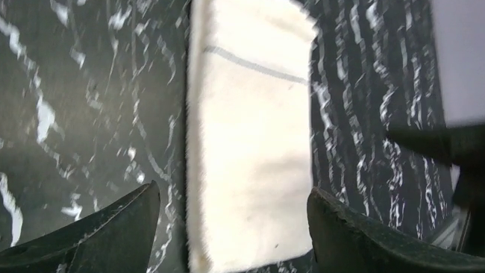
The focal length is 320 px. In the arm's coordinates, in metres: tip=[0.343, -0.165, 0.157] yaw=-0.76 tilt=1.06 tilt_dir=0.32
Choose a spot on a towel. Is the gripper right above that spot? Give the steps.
Towel: pixel (253, 30)
Spot straight below the gripper: (119, 174)
Error right in the image ≈ 0.127 m
Error up in the image ≈ 0.141 m
Image right, in the arm's axes = (cos(yaw), sin(yaw)) = (cos(-0.76), sin(-0.76)) = (0.725, -0.689)
Image up, in the arm's axes = (-sin(yaw), cos(yaw)) = (0.689, 0.725)
Move = error right × image right + error up × image up = 0.127 × (0.725, -0.689) + 0.141 × (0.689, 0.725) = (0.189, 0.015) m
Goal = tip + move = (0.343, -0.165) + (0.189, 0.015) = (0.532, -0.150) m
Distance to move = √(0.189² + 0.015²) = 0.190 m
Lined up (within 0.02 m)? 0.190 ≥ 0.02, so no
